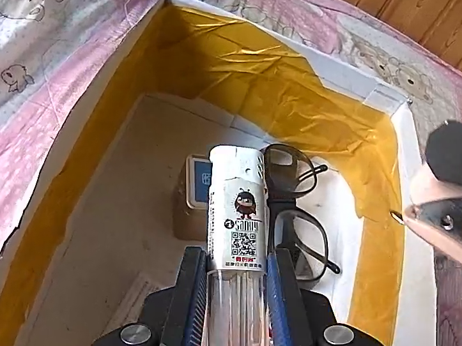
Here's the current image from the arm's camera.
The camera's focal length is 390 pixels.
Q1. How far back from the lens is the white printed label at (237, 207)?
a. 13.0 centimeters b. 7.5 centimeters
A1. a

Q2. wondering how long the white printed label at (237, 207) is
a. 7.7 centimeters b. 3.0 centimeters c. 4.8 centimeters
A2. b

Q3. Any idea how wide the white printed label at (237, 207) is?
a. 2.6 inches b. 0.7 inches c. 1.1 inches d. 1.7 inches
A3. b

